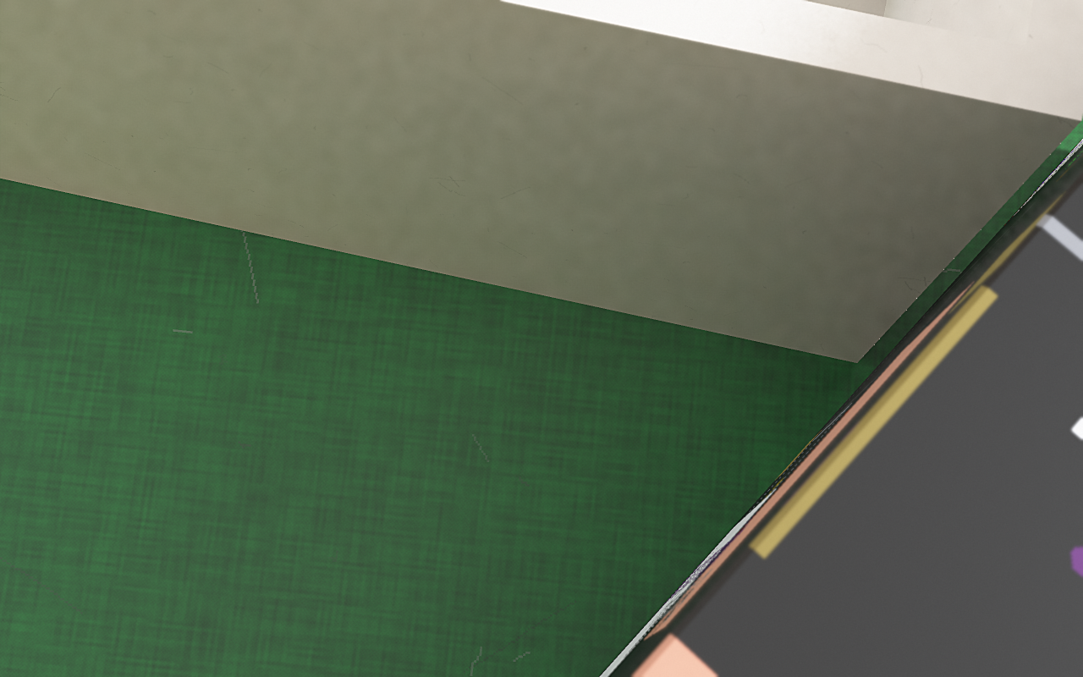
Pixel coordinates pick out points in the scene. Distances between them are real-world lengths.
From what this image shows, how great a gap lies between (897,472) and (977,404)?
1.3 cm

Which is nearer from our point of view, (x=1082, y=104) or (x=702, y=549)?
(x=1082, y=104)

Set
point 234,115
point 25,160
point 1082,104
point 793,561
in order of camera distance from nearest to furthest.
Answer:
point 793,561 → point 1082,104 → point 234,115 → point 25,160

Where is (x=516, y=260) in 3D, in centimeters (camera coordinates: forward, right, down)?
(37.8, -0.6, -1.8)

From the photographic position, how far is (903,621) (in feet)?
0.620

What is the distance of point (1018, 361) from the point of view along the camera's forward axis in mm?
196

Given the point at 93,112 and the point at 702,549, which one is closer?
the point at 93,112

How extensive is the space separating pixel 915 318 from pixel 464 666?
141mm

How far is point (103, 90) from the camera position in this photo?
322 mm

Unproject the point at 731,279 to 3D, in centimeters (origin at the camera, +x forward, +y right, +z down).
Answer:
(35.4, 4.2, -1.3)

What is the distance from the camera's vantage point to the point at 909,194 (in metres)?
0.279

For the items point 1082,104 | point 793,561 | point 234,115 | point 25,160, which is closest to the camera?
point 793,561

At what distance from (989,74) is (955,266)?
17.5 centimetres

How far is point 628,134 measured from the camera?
0.282 metres

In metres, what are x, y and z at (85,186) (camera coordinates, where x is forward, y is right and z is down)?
(0.400, -0.113, -0.038)

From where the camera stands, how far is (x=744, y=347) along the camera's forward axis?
1.317ft

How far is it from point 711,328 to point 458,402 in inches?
2.58

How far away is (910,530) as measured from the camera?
191 millimetres

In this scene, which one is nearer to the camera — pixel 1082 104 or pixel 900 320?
pixel 1082 104

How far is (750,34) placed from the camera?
0.780 feet

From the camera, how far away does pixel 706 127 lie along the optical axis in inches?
10.63

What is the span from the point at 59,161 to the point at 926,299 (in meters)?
0.215

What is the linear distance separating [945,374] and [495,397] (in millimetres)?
212
